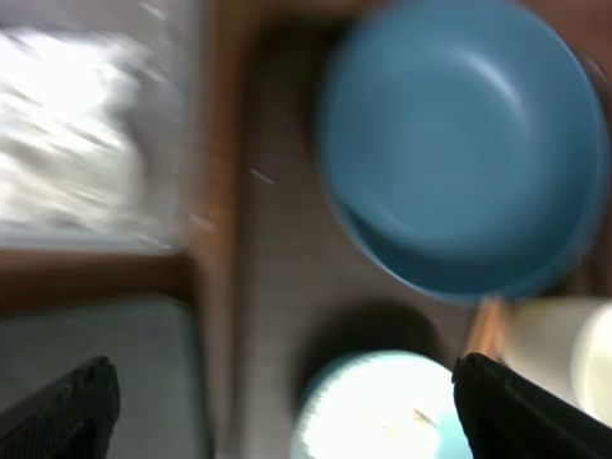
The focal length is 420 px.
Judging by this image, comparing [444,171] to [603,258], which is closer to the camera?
[444,171]

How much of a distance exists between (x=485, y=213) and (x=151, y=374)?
0.862 feet

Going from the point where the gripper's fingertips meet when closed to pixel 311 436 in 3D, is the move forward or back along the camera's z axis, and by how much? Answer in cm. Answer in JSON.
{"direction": "forward", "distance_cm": 16.5}

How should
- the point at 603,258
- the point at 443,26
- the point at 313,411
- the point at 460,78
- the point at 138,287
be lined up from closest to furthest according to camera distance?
the point at 313,411
the point at 138,287
the point at 443,26
the point at 460,78
the point at 603,258

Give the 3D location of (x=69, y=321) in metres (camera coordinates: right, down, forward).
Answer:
(-0.150, 0.059, 0.253)

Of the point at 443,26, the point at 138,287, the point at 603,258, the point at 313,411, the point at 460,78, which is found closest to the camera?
the point at 313,411

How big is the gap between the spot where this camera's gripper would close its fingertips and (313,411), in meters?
0.164

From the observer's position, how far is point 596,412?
251 millimetres

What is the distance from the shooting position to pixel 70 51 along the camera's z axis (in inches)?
9.44

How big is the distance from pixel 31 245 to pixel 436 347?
28.7 cm

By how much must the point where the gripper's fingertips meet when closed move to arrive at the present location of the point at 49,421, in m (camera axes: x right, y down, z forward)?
(-0.038, -0.001, -0.027)

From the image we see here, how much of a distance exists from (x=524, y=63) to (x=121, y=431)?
36.9cm

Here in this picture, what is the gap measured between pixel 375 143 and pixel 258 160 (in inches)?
3.35

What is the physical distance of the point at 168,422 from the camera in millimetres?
266

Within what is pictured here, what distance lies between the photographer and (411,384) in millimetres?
274

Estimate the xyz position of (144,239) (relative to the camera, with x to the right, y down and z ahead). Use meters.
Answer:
(-0.105, 0.006, 0.264)

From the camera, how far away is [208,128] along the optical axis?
277mm

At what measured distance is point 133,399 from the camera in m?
0.261

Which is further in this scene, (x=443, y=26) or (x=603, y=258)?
(x=603, y=258)

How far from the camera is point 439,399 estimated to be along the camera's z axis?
27.2 cm

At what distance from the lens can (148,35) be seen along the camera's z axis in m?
0.270

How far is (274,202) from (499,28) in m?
0.194

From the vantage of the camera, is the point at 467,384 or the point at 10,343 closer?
the point at 467,384

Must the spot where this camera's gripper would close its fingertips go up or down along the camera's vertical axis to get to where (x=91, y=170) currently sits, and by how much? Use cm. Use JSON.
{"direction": "up", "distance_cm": 6.9}

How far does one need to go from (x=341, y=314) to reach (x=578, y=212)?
0.175 m

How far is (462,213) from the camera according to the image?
0.316 m

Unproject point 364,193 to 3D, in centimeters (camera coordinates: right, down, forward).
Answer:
(4.0, -2.6, 29.6)
